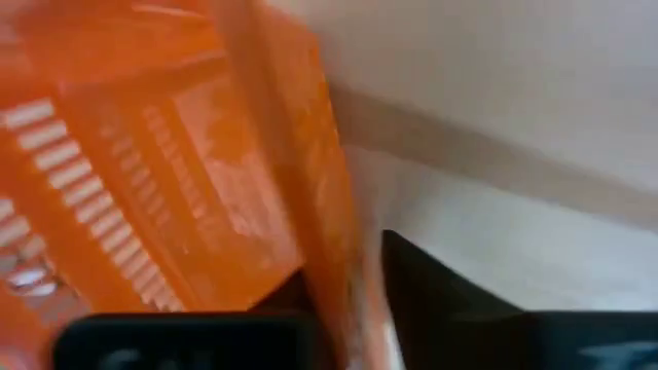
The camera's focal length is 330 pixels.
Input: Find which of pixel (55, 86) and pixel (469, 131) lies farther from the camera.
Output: Pixel (55, 86)
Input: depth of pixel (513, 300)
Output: Approx. 5.0 inches
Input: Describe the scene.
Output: A blurry close-up shows a bright orange, basket-like object with rows of slots filling the left side. To the right is a pale background crossed by a tan stripe. Dark parts, likely the gripper's fingers, sit at the bottom on either side of the orange object's edge.
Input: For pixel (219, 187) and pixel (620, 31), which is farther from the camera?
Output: Pixel (219, 187)
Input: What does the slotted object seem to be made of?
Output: Glossy plastic
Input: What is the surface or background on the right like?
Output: Pale, with a tan or beige stripe
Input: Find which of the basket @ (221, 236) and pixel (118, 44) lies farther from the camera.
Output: The basket @ (221, 236)
